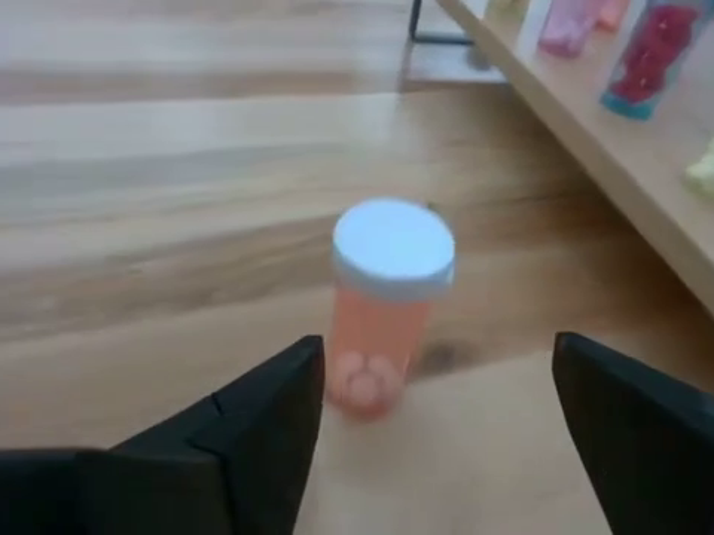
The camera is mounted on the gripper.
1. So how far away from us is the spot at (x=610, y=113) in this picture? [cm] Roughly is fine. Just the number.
19
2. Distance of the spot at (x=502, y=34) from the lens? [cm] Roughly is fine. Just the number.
24
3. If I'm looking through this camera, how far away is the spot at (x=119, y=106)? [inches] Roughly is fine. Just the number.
9
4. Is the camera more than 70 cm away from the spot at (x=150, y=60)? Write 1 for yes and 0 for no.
0
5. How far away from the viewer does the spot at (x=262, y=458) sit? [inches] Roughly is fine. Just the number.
3
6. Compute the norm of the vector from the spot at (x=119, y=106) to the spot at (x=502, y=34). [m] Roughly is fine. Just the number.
0.19
